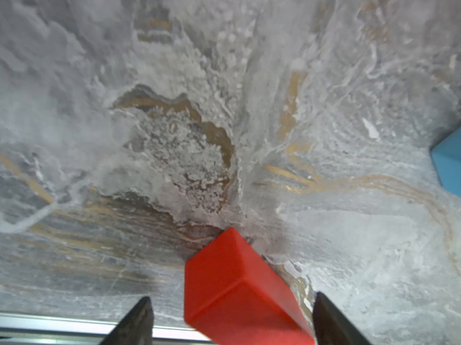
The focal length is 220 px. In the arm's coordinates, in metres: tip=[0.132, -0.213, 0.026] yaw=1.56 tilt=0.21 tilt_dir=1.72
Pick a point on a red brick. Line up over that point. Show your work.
Red brick: at (230, 284)
Spot straight below the gripper: (233, 303)
Error right in the image: about -0.003 m
Error up in the image: about 0.024 m
Image right, in the arm's axes = (cos(yaw), sin(yaw)) = (cos(1.56), sin(1.56)) = (0.011, 1.000)
Image up, in the arm's axes = (-sin(yaw), cos(yaw)) = (-1.000, 0.011)
Move = error right * image right + error up * image up = -0.003 * (0.011, 1.000) + 0.024 * (-1.000, 0.011) = (-0.024, -0.003) m
Target = tip + move = (0.132, -0.213) + (-0.024, -0.003) = (0.108, -0.216) m
Distance to move = sqrt((-0.024)^2 + (-0.003)^2) = 0.024 m
Already lined up (within 0.02 m)? 0.024 >= 0.02, so no
